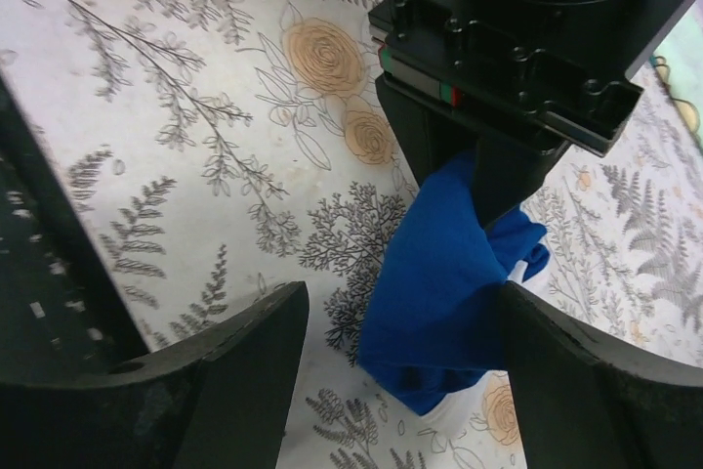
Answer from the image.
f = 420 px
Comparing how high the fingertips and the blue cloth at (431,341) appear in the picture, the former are higher.
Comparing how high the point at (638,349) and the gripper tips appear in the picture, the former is lower.
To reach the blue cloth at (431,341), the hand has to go right.
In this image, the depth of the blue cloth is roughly 5.6 inches.
